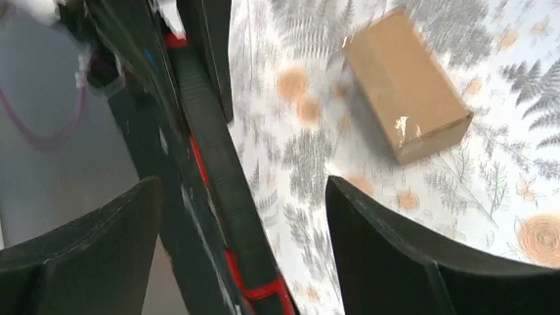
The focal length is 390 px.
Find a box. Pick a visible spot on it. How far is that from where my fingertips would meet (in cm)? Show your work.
Where the fingertips would meet: pixel (244, 184), depth ≈ 14.9 cm
Box: pixel (424, 118), depth ≈ 29.7 cm
Forward = object depth − fingertip depth = 29.7 − 14.9 = 14.8 cm
Right of the fingertips ≈ 13.9 cm
Down from the fingertips ≈ -3.2 cm
Distance = √(forward² + right² + down²) = √(14.8² + 13.9² + (-3.2)²) = 20.6 cm
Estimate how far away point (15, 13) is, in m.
0.709
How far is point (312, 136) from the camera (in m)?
0.435
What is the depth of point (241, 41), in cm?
50.0
